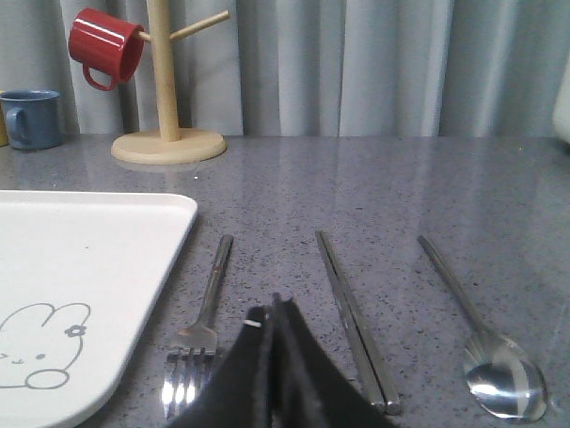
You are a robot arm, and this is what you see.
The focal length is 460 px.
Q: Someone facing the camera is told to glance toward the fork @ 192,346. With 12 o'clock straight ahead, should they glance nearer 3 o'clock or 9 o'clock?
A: 3 o'clock.
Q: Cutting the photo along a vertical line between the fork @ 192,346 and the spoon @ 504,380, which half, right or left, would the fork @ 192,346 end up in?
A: Left.
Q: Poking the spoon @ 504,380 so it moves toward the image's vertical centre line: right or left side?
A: Right.
